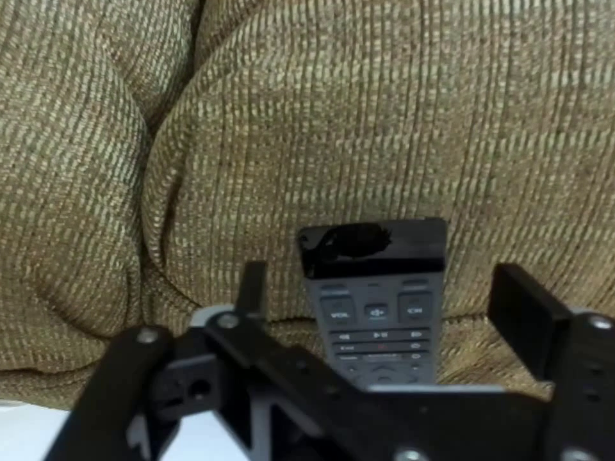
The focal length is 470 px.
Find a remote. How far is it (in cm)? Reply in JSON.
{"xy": [372, 261], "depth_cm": 14.6}
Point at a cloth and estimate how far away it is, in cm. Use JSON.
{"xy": [122, 139], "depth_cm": 20.9}
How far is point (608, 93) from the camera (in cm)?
16.1
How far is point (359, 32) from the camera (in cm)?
17.2
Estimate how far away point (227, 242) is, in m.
0.19
